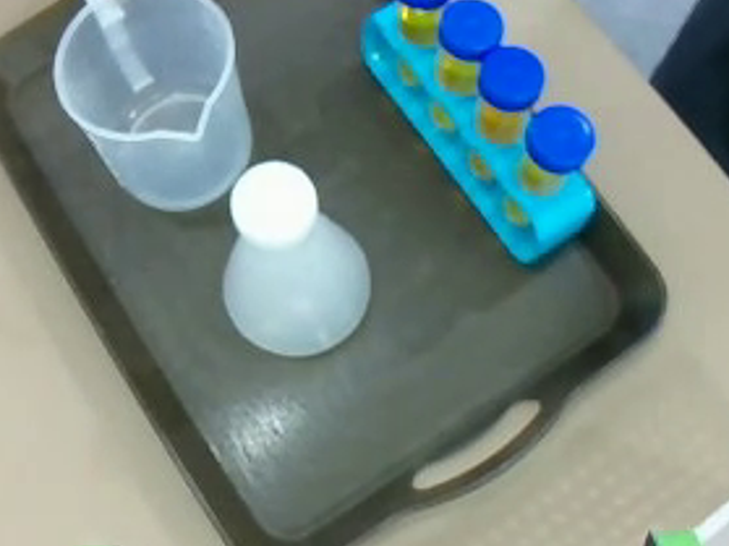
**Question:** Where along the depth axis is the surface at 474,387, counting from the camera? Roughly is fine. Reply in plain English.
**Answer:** The range from the camera to the surface at 474,387 is 53 centimeters.

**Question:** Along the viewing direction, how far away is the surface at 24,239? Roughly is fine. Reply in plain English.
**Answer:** The picture puts the surface at 24,239 at a depth of 57 centimeters.

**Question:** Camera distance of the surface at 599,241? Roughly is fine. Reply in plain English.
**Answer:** The z-distance from the camera to the surface at 599,241 is 54 centimeters.

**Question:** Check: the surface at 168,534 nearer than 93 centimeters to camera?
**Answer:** Yes.

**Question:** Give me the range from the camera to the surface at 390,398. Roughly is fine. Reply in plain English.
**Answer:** From where the picture was taken, the surface at 390,398 is about 53 centimeters away.

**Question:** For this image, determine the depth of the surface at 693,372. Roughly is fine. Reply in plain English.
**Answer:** The range from the camera to the surface at 693,372 is 54 centimeters.

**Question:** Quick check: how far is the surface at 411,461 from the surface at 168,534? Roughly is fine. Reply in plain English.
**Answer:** The distance of the surface at 411,461 from the surface at 168,534 is about 14 centimeters.

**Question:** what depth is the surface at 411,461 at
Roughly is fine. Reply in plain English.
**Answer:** From where the picture was taken, the surface at 411,461 is about 52 centimeters away.

